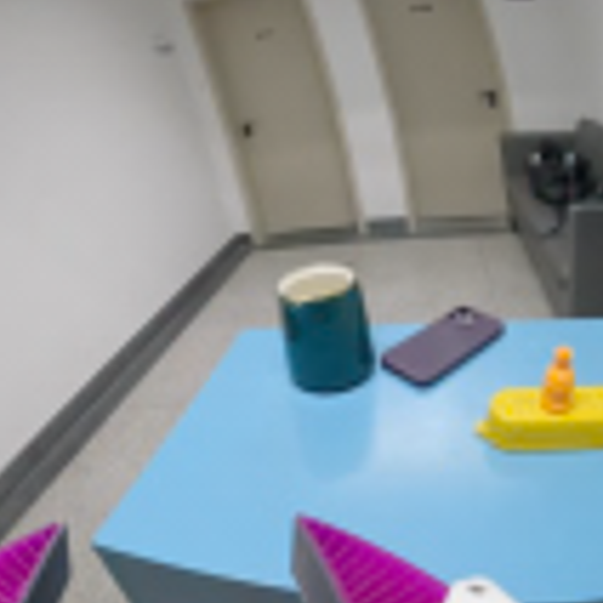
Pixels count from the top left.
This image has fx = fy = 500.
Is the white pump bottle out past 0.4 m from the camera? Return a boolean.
I don't see the white pump bottle anywhere in the frame.

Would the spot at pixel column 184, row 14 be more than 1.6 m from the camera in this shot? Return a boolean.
true

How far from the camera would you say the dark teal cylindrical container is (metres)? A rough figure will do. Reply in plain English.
Approximately 0.5 m.

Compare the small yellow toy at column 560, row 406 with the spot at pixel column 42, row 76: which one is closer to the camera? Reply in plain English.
I'd say the small yellow toy at column 560, row 406.

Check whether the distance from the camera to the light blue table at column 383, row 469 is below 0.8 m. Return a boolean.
true

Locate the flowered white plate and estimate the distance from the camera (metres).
This photo doesn't show any flowered white plate.

